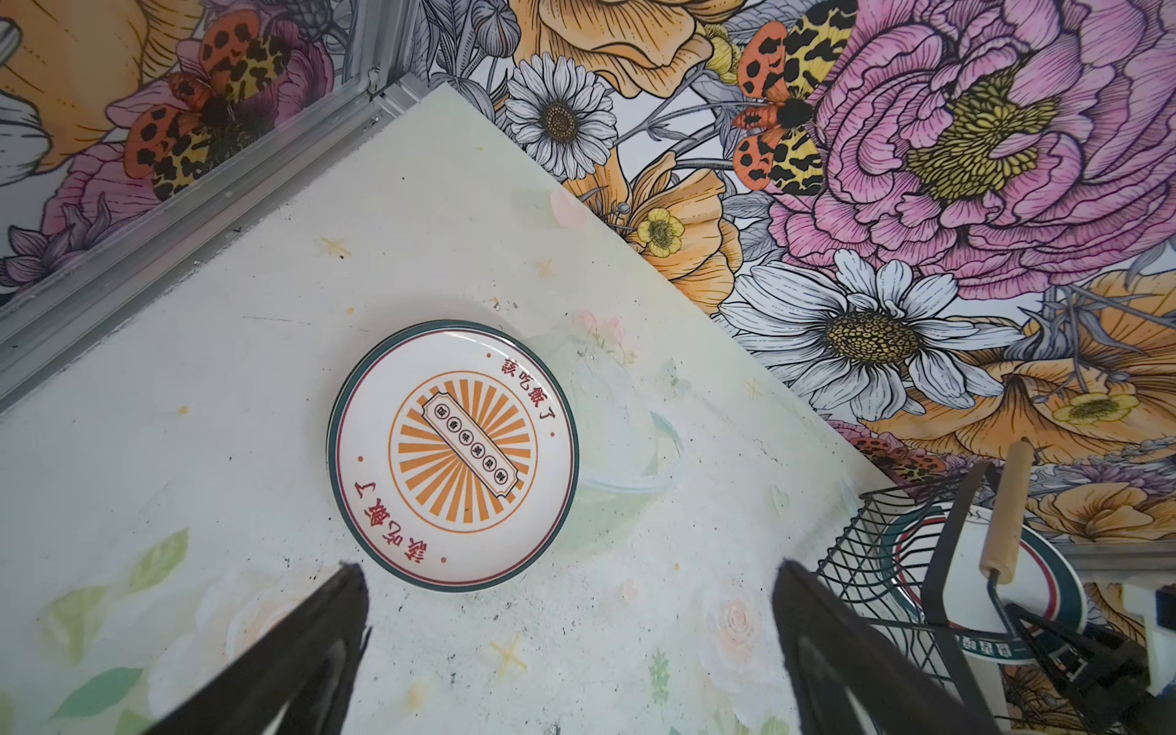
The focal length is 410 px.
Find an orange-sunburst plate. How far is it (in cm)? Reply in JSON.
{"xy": [452, 455], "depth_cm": 30.4}
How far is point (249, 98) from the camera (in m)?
0.34
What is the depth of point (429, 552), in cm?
26.9
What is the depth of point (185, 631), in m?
0.22
